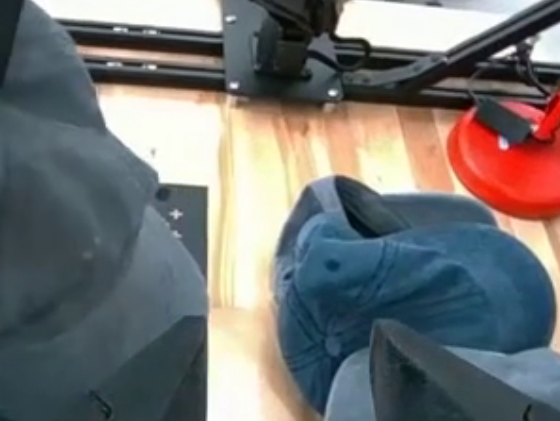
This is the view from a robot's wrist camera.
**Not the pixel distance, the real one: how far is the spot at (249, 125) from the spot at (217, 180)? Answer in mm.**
about 84 millimeters

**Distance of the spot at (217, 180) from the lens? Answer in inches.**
about 24 inches

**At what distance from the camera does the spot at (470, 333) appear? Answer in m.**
about 0.49 meters

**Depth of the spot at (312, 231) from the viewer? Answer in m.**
about 0.51 meters

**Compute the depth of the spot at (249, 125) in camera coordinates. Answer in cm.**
about 65 centimeters

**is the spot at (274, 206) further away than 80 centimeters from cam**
no

